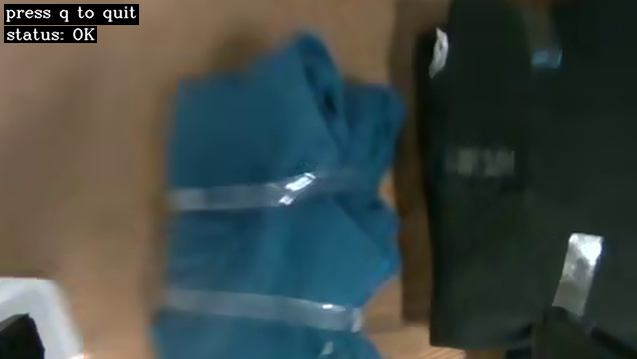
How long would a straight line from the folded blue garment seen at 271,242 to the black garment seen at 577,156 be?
15.1 cm

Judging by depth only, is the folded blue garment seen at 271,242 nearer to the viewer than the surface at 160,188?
yes

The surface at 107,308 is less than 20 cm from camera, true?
no

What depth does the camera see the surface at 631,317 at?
23.4 cm

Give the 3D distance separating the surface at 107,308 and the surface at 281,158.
18.2 cm

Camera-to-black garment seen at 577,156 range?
23.5 cm

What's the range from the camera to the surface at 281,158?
23.7 cm

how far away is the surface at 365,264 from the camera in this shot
23.2 cm

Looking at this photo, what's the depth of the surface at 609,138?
23.5 cm

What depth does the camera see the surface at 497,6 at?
25.2 cm

